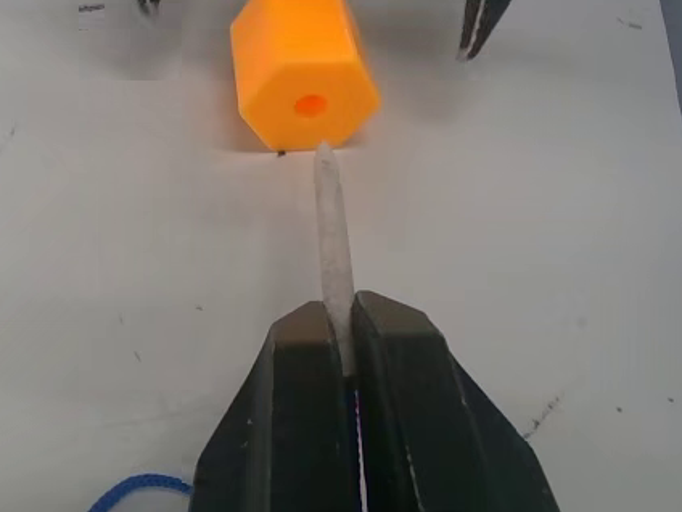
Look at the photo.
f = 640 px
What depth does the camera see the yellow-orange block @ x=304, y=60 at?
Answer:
That's 12.8 centimetres.
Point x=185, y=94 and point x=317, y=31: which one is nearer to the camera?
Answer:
Pretty sure it's point x=317, y=31.
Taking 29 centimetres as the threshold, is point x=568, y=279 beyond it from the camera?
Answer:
No
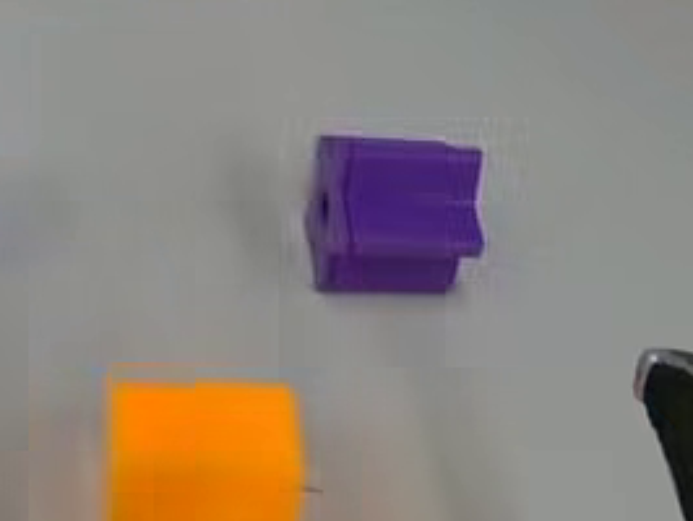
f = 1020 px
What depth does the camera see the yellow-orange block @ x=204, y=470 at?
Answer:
That's 15.6 centimetres.
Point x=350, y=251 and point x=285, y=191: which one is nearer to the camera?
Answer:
Pretty sure it's point x=350, y=251.
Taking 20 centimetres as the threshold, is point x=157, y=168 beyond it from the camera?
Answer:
Yes
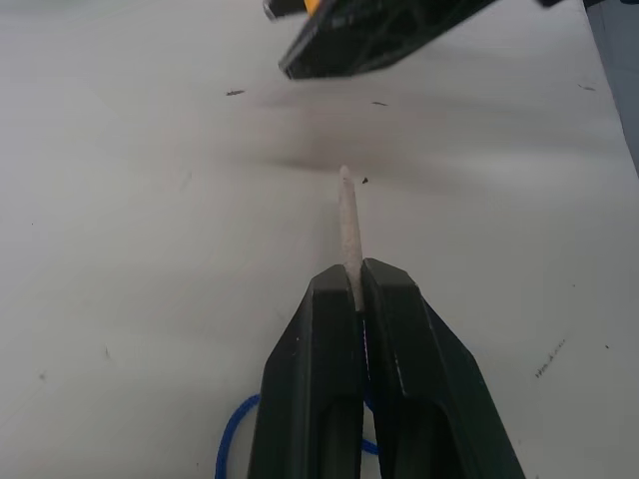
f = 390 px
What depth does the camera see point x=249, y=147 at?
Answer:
That's 14.8 centimetres.
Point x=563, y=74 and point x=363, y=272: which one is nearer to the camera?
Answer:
Pretty sure it's point x=363, y=272.
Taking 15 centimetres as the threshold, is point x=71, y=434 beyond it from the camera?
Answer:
No
